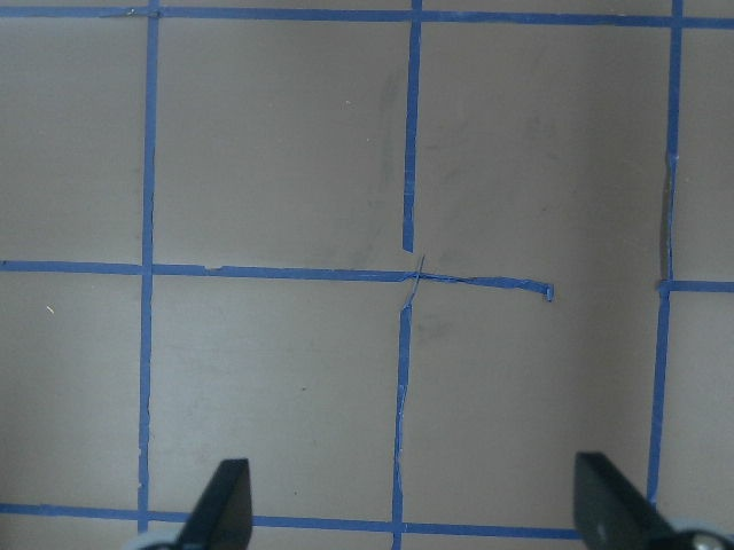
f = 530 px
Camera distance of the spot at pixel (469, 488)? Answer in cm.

50.1

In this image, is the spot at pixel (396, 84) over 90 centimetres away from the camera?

No.

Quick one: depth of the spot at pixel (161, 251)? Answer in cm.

49.7

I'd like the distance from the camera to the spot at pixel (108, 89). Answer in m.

0.490

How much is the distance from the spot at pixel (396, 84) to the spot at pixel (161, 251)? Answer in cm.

26.6

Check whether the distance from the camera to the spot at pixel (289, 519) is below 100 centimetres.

Yes.

